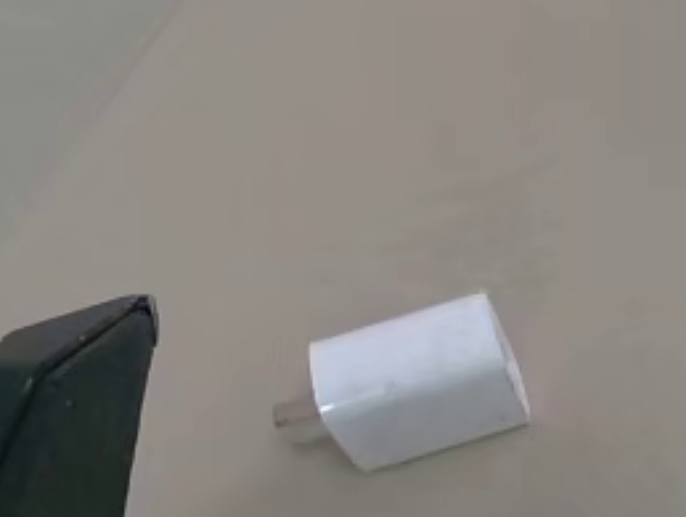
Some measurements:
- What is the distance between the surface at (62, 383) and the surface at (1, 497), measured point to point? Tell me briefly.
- Looks like 13 mm.
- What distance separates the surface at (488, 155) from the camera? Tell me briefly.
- Looks like 286 mm.
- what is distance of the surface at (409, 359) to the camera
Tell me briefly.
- That's 216 mm.
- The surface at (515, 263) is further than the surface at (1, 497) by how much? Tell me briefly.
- Close to 193 mm.
